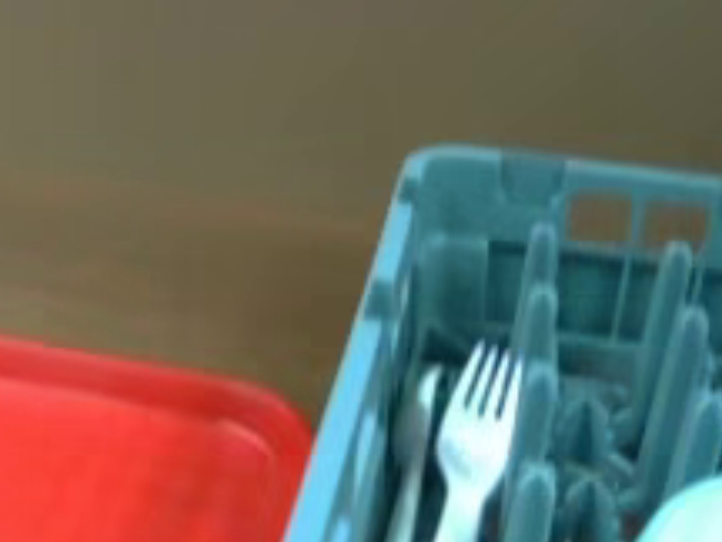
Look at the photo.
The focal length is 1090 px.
Operator: Straight-line distance, the spot at (279, 366) to the spot at (426, 540)?
(A) 33.8 cm
(B) 49.0 cm
(C) 16.1 cm
(D) 23.4 cm
Robot: C
Operator: What's the camera depth reading for the spot at (322, 526)?
(A) 27.4 cm
(B) 18.7 cm
(C) 12.7 cm
Robot: A
Operator: Calculate the distance from the spot at (249, 145) to the spot at (596, 148).
(A) 19.8 cm
(B) 40.9 cm
Robot: A
Operator: How far off is the spot at (596, 148) from whoever took this picture?
(A) 60.7 cm
(B) 20.5 cm
(C) 35.3 cm
Robot: A
Operator: Would you say the spot at (426, 540) sits under 90 cm away from the camera?
(A) Yes
(B) No
Robot: A
Operator: nearer the camera? the spot at (105, 396) or the spot at (249, 145)
(A) the spot at (249, 145)
(B) the spot at (105, 396)
Robot: B
Operator: Quick sanity check: the spot at (279, 366) more than 30 cm out from the camera?
(A) No
(B) Yes
Robot: B
Operator: Distance between the spot at (105, 396) and the spot at (295, 15) please
(A) 99.5 cm
(B) 62.5 cm
(C) 39.3 cm
(D) 24.7 cm
Robot: D
